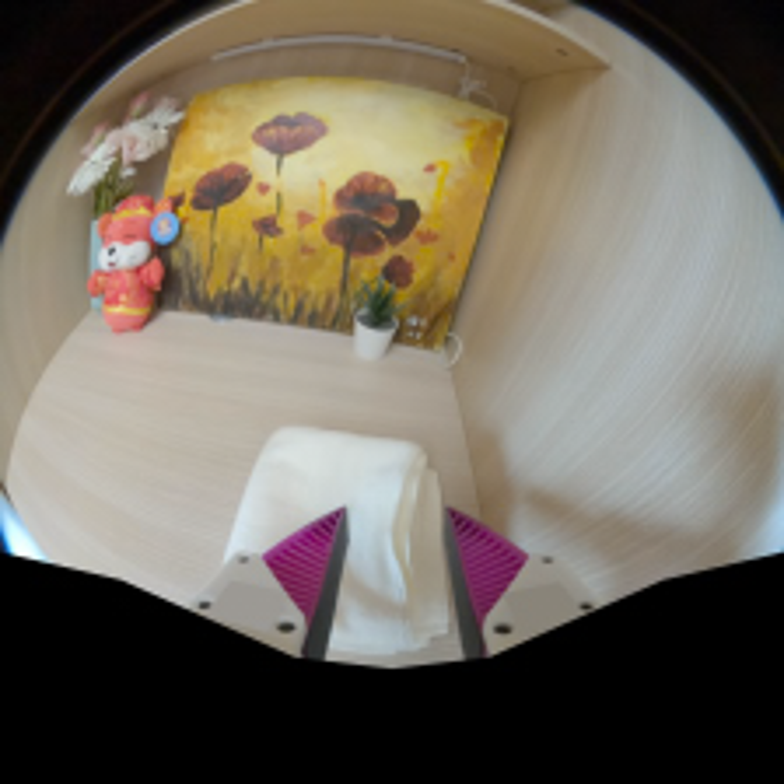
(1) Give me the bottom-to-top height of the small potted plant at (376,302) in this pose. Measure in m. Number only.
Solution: 0.096
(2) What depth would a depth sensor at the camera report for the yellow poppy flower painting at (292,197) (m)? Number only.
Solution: 0.332
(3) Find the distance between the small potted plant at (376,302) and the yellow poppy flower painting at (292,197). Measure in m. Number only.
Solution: 0.190
